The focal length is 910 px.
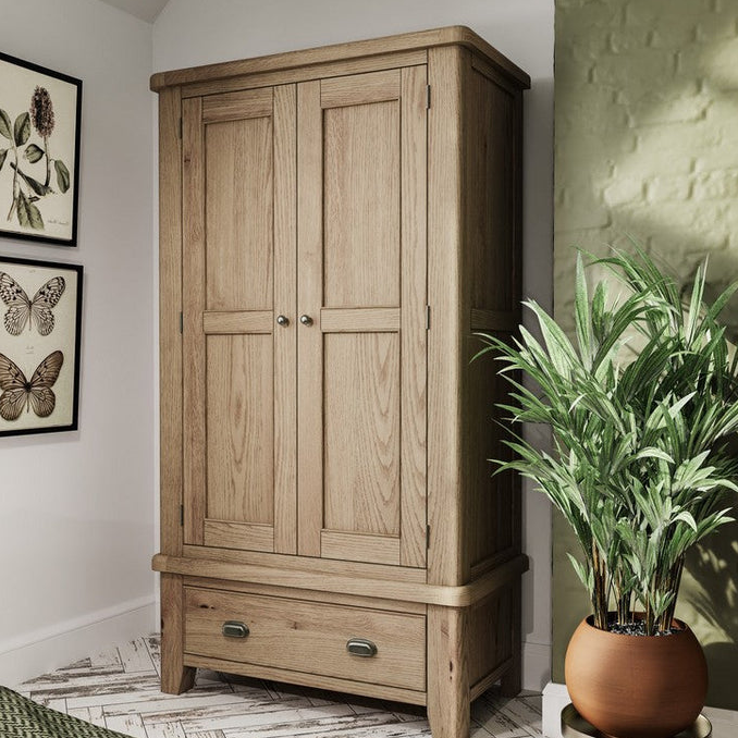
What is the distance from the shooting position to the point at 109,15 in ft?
11.5

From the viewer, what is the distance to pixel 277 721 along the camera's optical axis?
108 inches

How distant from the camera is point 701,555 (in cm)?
248

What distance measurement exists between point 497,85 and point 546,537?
1478mm

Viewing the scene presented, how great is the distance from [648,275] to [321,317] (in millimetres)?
962

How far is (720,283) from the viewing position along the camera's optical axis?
2.46 m

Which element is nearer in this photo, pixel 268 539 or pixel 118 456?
pixel 268 539

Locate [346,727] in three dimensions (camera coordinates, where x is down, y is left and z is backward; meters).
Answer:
(1.06, 0.07, -2.70)

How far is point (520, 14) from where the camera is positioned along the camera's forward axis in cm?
310

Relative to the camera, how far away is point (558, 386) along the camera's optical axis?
221 centimetres

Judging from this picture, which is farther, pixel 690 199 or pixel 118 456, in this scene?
pixel 118 456

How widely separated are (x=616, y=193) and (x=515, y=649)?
4.96 ft

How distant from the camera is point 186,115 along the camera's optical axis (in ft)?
9.74

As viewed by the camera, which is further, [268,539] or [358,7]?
[358,7]

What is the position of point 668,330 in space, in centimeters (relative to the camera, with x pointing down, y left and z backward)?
(-10, -75, -229)

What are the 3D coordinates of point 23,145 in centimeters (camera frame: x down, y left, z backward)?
(-75, 116, -306)

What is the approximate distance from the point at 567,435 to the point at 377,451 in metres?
0.67

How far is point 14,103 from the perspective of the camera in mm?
3023

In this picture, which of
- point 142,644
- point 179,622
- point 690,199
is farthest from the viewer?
point 142,644

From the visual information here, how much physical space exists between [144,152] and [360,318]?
60.1 inches

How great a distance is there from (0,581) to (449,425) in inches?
64.2

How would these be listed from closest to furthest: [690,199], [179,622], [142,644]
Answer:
[690,199] → [179,622] → [142,644]

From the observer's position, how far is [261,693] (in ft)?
9.78
